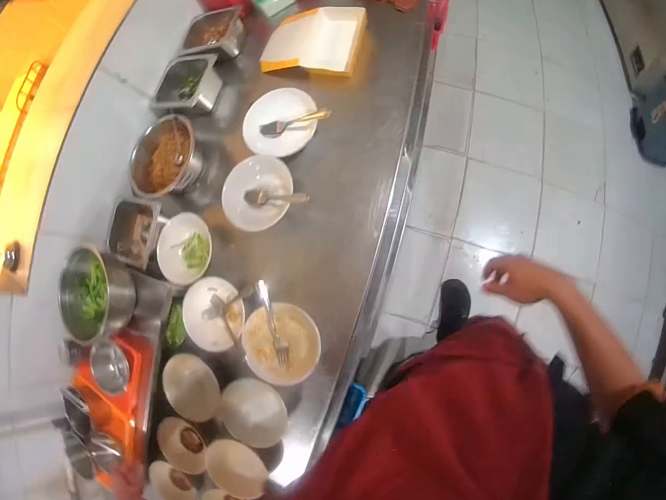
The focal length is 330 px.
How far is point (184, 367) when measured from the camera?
64.6 centimetres

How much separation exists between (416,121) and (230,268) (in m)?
0.681

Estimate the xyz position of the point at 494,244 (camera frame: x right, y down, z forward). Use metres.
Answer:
(0.736, -0.029, 1.371)

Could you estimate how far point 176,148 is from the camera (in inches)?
28.37

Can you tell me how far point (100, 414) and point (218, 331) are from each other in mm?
475

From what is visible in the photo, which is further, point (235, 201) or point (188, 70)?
point (188, 70)

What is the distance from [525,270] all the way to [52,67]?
1.202 m

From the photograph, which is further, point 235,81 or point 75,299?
point 235,81

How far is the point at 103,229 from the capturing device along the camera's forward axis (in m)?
0.676

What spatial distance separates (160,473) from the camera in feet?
2.071

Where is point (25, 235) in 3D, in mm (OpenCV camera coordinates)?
(-702, -43, 509)

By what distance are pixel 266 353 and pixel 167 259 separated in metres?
0.322

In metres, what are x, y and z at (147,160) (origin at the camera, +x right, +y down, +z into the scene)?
(-0.476, -0.239, 0.740)

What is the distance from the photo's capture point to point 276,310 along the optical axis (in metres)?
0.641

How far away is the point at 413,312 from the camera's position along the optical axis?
1.388m

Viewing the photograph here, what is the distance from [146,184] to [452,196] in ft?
3.979

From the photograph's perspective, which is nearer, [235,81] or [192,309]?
[192,309]

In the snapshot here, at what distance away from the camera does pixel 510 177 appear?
1.390m

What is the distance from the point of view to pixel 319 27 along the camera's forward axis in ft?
2.305

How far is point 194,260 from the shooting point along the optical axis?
2.337 ft

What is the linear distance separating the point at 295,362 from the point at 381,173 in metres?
0.415
